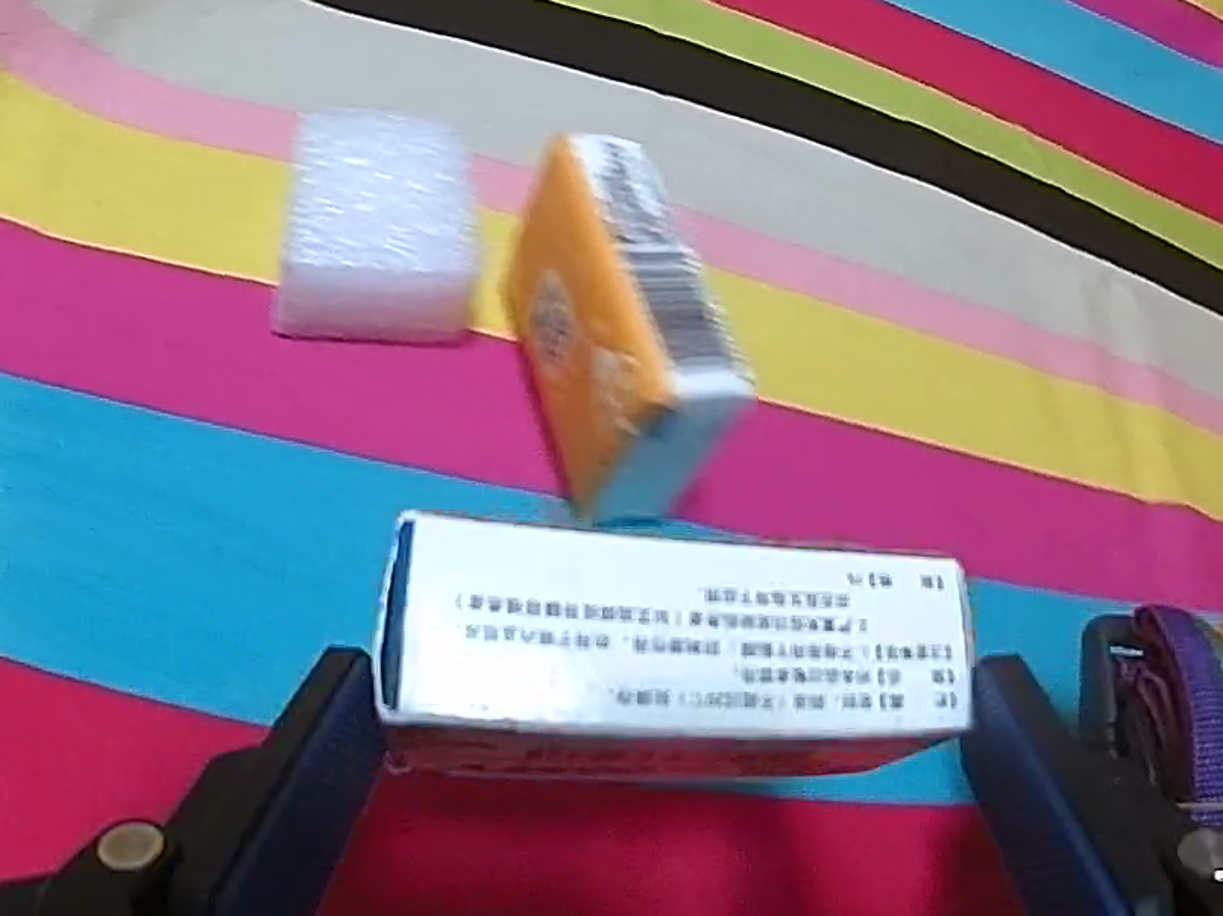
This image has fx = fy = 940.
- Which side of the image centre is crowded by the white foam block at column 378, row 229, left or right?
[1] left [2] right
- [1] left
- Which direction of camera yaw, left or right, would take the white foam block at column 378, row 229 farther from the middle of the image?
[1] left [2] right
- [2] right
